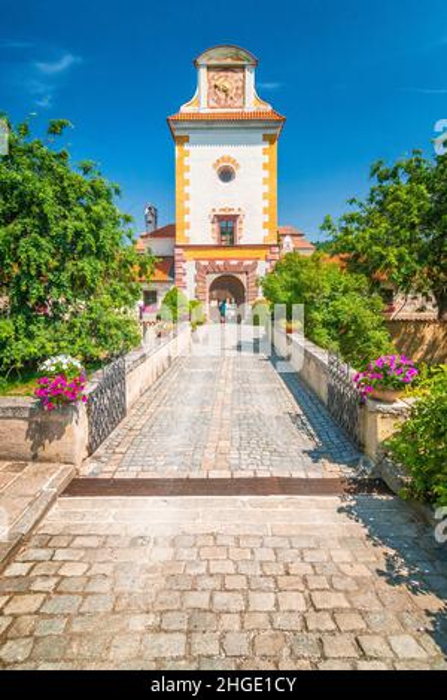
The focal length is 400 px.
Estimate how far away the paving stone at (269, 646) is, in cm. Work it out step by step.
Opposite edges: (253, 644), (285, 644)
True size: about 21.4 cm
Size in pixels = 285 - 253 = 32 px
Depth = focal length * true size / size in pixels = 400 * 21.4 / 32 = 267.5 cm
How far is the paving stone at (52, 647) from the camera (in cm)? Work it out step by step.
Opposite edges: (33, 649), (66, 649)
True size: about 21.2 cm
Size in pixels = 66 - 33 = 33 px
Depth = focal length * true size / size in pixels = 400 * 21.2 / 33 = 257.0 cm
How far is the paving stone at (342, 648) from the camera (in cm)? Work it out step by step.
Opposite edges: (323, 646), (357, 646)
True size: about 22.2 cm
Size in pixels = 357 - 323 = 34 px
Depth = focal length * true size / size in pixels = 400 * 22.2 / 34 = 261.2 cm
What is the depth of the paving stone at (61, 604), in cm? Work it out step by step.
Opposite edges: (43, 604), (80, 604)
True size: about 27.6 cm
Size in pixels = 80 - 43 = 37 px
Depth = focal length * true size / size in pixels = 400 * 27.6 / 37 = 298.4 cm
